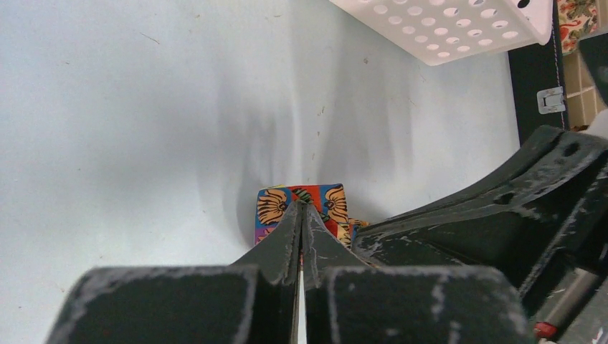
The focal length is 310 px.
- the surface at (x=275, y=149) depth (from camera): 179 millimeters.
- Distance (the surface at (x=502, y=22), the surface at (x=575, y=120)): 273 millimeters.
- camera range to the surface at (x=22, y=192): 115 millimeters.
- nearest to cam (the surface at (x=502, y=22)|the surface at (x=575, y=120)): The surface at (x=502, y=22).
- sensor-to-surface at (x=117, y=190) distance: 133 millimeters.
